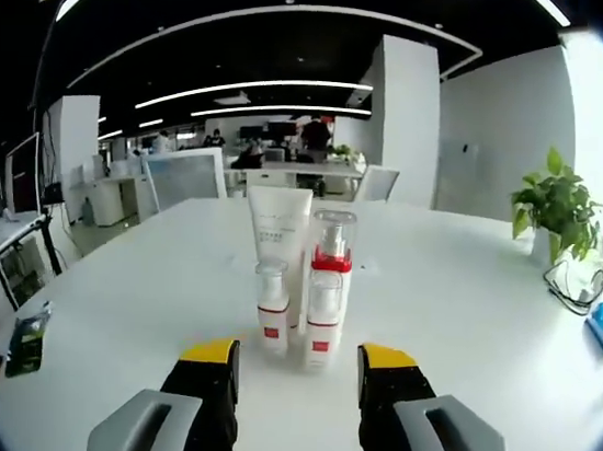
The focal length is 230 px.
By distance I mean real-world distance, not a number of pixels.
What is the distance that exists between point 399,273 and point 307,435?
0.355 m

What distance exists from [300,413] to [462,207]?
3199 millimetres

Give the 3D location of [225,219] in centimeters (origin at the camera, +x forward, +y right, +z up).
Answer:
(71.9, -24.4, 2.1)

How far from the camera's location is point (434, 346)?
9.47 inches

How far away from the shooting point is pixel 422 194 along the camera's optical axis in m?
2.581

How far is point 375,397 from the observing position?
0.192ft

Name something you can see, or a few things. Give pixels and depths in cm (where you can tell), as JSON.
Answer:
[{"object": "white tube", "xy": [280, 224], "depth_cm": 21.0}, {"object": "red collar", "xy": [332, 261], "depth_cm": 20.0}, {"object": "white table", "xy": [457, 292], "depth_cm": 35.3}, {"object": "potted plant", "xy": [558, 218]}]

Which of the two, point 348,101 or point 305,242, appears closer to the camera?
point 305,242

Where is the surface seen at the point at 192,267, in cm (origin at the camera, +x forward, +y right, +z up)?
(42.1, -21.7, -8.2)

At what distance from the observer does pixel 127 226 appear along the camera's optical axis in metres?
2.639

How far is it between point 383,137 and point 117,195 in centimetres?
378.6

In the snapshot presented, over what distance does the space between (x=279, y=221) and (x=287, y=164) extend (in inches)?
117.19

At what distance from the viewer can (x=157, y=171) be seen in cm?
98.5

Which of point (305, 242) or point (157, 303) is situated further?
point (157, 303)

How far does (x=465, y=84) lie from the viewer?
221.1 cm

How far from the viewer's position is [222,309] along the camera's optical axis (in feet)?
1.023

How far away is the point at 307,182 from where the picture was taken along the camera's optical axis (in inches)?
158.32

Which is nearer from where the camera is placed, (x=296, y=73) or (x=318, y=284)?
(x=318, y=284)
